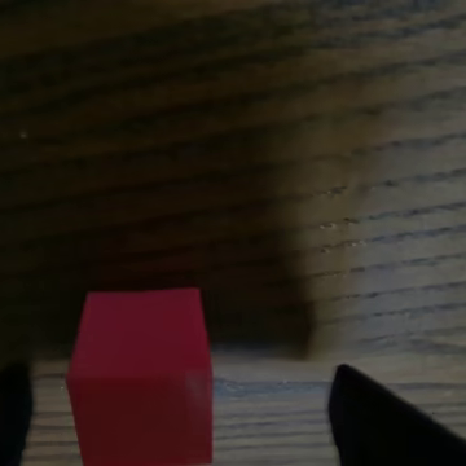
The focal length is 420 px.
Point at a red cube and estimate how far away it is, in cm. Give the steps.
Position in the image: (139, 379)
Edge pixels: (67, 380), (211, 375)
Span in pixels = √((211 - 67)² + (380 - 375)²) = 144 px
Physical span ≈ 2.4 cm
Distance from the camera = focal length × physical span / span in pixels = 420 × 2.4 / 144 = 7.0 cm
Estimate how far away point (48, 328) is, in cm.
9.7
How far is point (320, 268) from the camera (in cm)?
9.4
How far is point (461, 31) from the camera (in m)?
0.075
